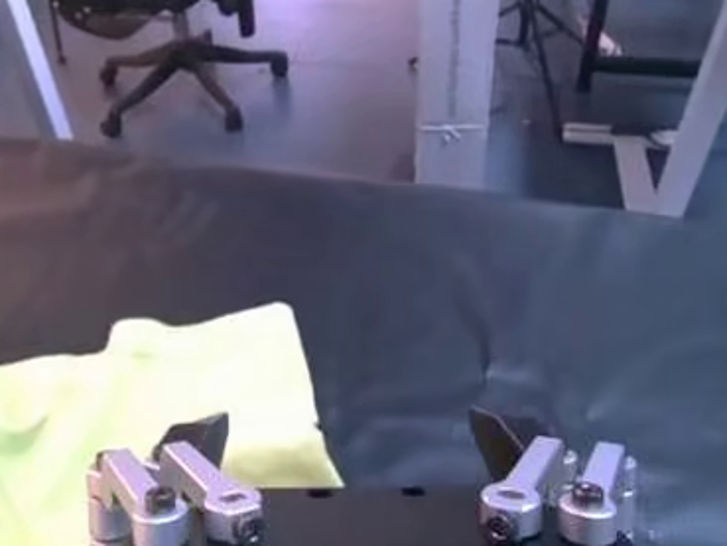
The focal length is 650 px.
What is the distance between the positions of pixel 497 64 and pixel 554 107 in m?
0.310

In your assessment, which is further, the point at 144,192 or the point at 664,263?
the point at 144,192

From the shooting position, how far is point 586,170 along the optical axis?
173.3 cm

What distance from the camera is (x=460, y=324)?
318mm

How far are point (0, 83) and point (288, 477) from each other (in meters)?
2.342

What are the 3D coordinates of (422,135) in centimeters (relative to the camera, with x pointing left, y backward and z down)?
(-9.4, -106.3, -22.3)

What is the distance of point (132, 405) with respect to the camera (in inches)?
11.08

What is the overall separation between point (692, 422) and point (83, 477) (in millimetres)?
253

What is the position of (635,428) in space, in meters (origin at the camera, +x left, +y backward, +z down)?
(-0.112, -0.276, 0.065)

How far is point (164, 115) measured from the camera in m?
2.001

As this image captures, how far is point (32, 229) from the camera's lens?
37.4cm

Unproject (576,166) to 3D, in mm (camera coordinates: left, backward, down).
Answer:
(-555, -1741, -279)

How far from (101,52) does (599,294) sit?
2346mm

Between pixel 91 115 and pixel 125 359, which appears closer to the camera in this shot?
pixel 125 359

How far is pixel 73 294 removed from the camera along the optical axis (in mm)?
335

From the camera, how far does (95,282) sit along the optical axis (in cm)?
34.1

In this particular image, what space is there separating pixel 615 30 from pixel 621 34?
0.027 metres

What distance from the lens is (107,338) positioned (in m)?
0.314

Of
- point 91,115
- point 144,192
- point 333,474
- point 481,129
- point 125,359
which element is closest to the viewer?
point 333,474

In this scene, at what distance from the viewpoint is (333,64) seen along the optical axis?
2214 millimetres

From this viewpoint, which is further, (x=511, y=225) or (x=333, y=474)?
(x=511, y=225)

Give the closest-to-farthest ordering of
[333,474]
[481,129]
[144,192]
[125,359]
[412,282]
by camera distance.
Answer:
[333,474], [125,359], [412,282], [144,192], [481,129]

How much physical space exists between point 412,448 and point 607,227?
179 millimetres
